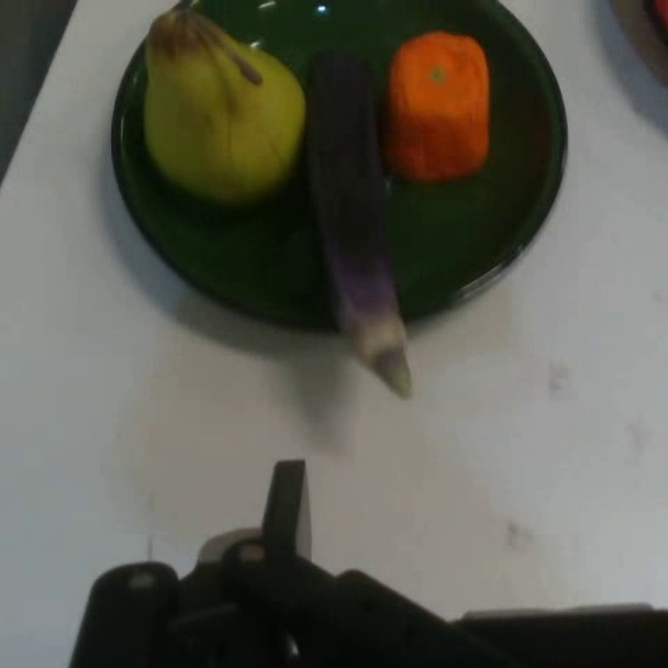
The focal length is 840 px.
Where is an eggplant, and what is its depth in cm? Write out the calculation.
Position in the image: (348, 180)
Opposite edges: (320, 230), (385, 222)
Span in the image = √((385 - 320)² + (230 - 222)²) = 65 px
Physical span ≈ 2.9 cm
Distance from the camera = focal length × physical span / span in the image = 840 × 2.9 / 65 = 37.5 cm
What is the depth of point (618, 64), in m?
0.474
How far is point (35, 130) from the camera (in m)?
0.453
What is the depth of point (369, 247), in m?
0.370
